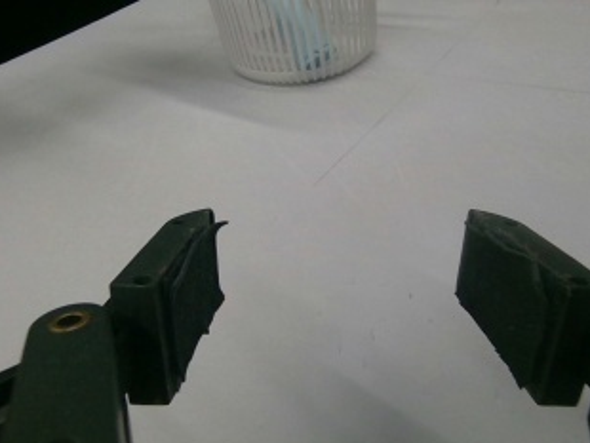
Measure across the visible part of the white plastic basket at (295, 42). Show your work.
Actual size ~ 11.5 cm
Opposite edges: (223, 41), (373, 41)
Apparent size = 373 - 223 = 150 px
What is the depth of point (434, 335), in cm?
14.7
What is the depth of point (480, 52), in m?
0.296
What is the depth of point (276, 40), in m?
0.282
